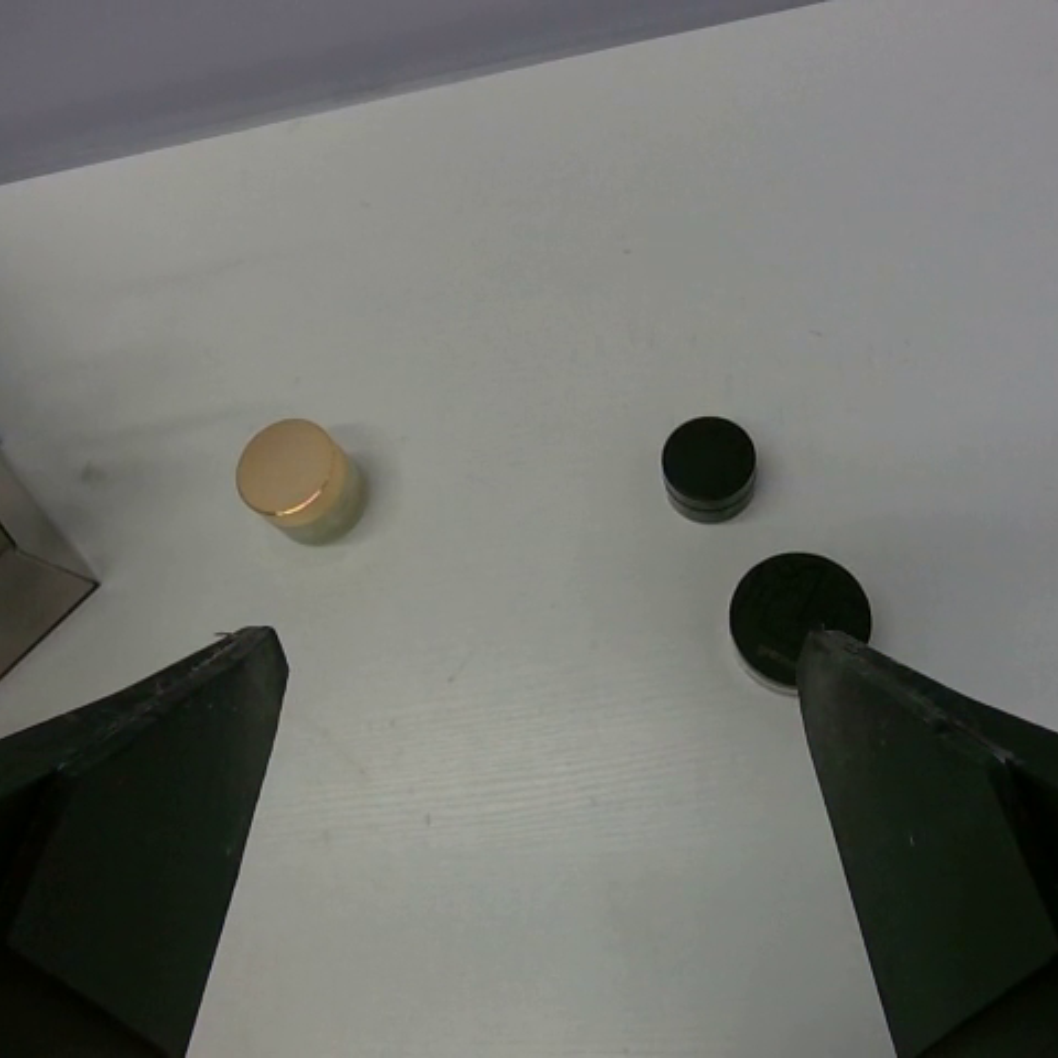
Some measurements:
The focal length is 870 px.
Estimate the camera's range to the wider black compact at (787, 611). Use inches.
The wider black compact at (787, 611) has a depth from the camera of 15.2 in.
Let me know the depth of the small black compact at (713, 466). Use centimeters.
The camera is separated from the small black compact at (713, 466) by 41.6 cm.
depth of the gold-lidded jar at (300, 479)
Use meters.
The camera sees the gold-lidded jar at (300, 479) at a depth of 0.445 m.
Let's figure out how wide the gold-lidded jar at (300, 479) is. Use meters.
The width of the gold-lidded jar at (300, 479) is 0.069 m.
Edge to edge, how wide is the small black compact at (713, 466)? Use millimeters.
Measured across, the small black compact at (713, 466) comes to 44 mm.
